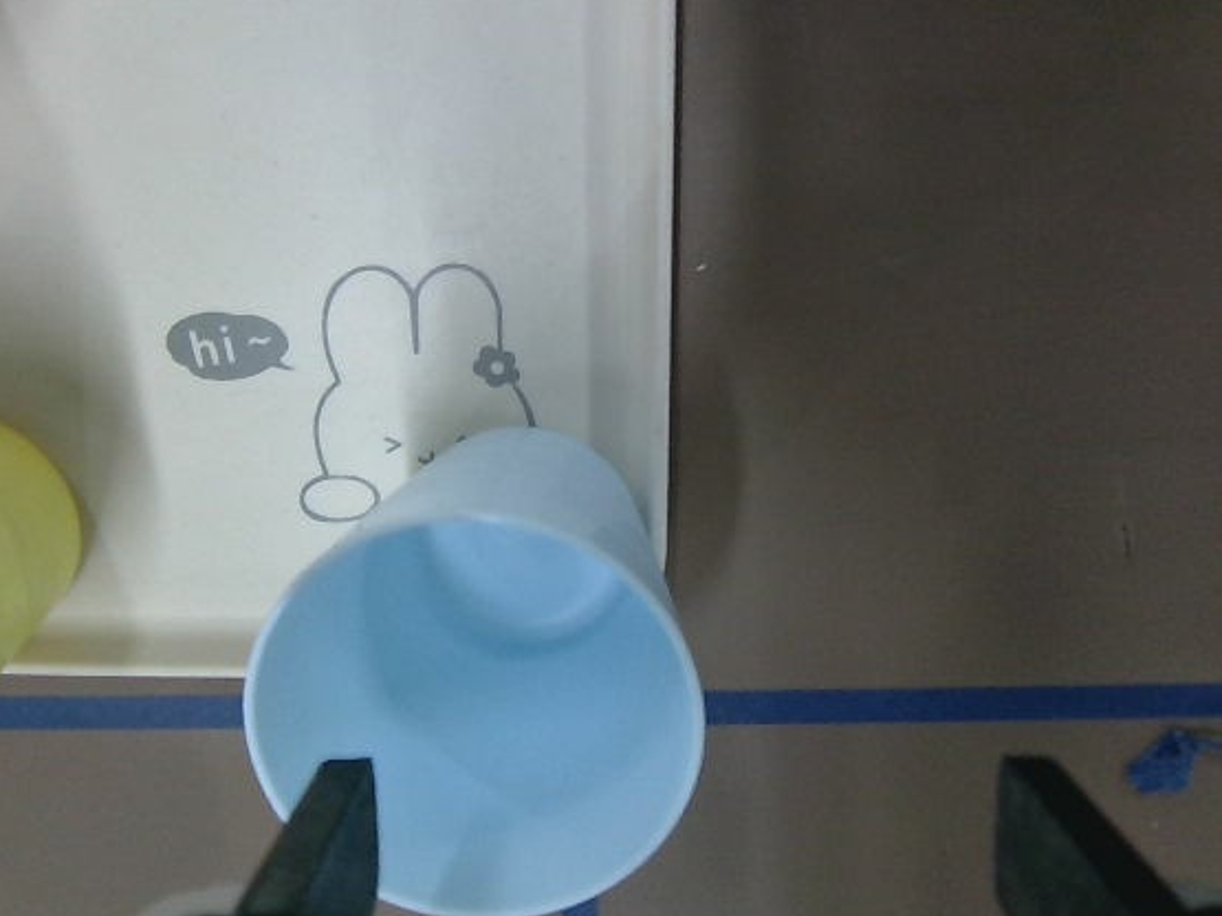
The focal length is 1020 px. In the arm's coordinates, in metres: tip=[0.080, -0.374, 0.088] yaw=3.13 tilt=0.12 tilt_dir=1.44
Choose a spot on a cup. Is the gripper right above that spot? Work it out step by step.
Cup: pixel (483, 639)
Spot straight below the gripper: (693, 738)
Gap right in the picture ≈ -0.047 m
Gap up in the picture ≈ -0.018 m (measured in the arm's xy plane; from this camera angle, the point appears above the landing spot)
Picture right, in the arm's axes = (cos(yaw), sin(yaw)) = (cos(3.13), sin(3.13)) = (-1.000, 0.012)
Picture up, in the arm's axes = (-sin(yaw), cos(yaw)) = (-0.012, -1.000)
Move = gap right × picture right + gap up × picture up = -0.047 × (-1.000, 0.012) + (-0.018) × (-0.012, -1.000) = (0.047, 0.017) m
Target = tip + move = (0.080, -0.374) + (0.047, 0.017) = (0.127, -0.357) m
Length of the move = √(0.047² + 0.017²) = 0.050 m
Lined up (within 0.02 m)? 0.050 ≥ 0.02, so no
